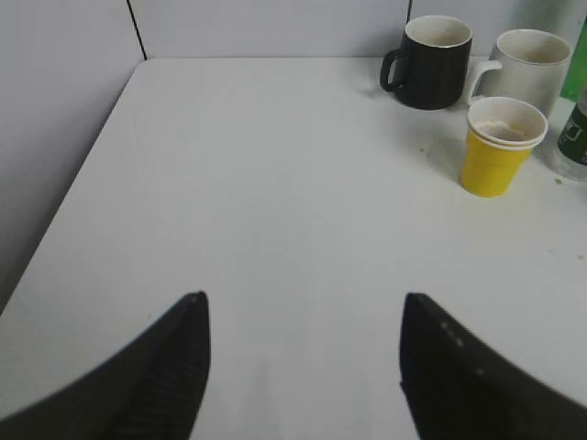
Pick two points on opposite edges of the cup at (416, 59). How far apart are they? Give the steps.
Physical size ≈ 9.9 cm
Opposite edges: (386, 54), (466, 68)
Apparent size = sqrt((466 - 386)^2 + (68 - 54)^2) = 81 px
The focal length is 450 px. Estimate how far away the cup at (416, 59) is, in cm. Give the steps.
Distance from the camera = focal length * physical size / apparent size = 450 * 9.9 / 81 = 55.0 cm
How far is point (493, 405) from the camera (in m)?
0.075
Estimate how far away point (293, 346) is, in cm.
36.6
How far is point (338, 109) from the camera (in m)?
0.592
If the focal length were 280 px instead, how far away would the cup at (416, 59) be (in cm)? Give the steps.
Distance from the camera = focal length * physical size / apparent size = 280 * 9.9 / 81 = 34.2 cm
